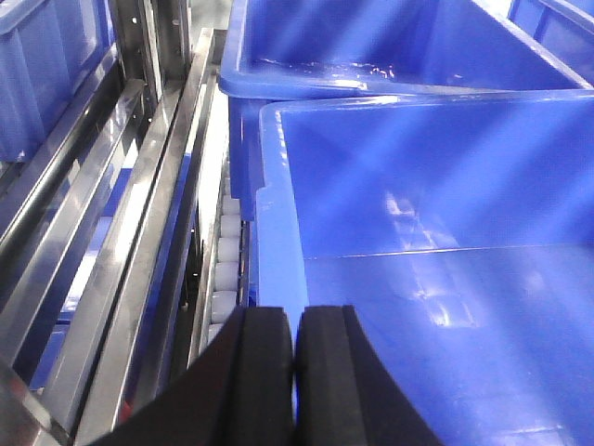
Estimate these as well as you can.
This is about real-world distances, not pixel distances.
the spot at pixel (372, 15) distance from the spot at pixel (191, 405) = 80.5 cm.
direct distance the spot at pixel (490, 238)–the spot at pixel (578, 297) = 9.5 cm.
direct distance the spot at pixel (497, 233)–the spot at pixel (236, 89) = 28.7 cm.
depth reading for the spot at pixel (191, 405) = 7.7 cm.
the spot at pixel (490, 238) z-depth = 45.9 cm.
